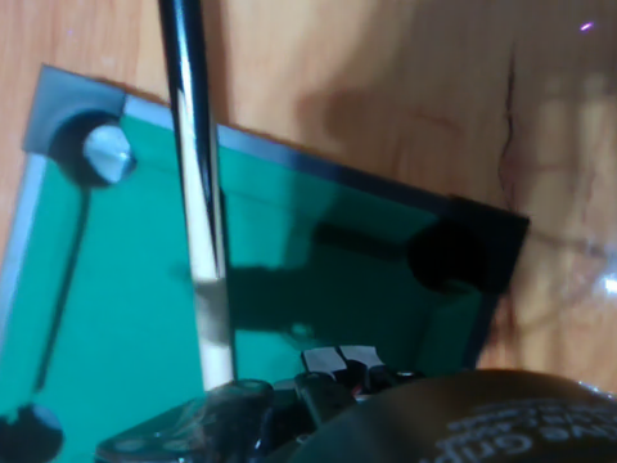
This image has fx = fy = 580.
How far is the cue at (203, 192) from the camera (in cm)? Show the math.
Actual size ≈ 1.7 cm
Edges: (183, 195), (220, 191)
Size in the image = sqrt((220 - 183)^2 + (195 - 191)^2) = 37 px
Depth = focal length * actual size / size in the image = 580 * 1.7 / 37 = 26.6 cm
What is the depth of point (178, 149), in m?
0.26
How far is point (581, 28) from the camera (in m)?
0.34
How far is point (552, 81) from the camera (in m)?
0.34
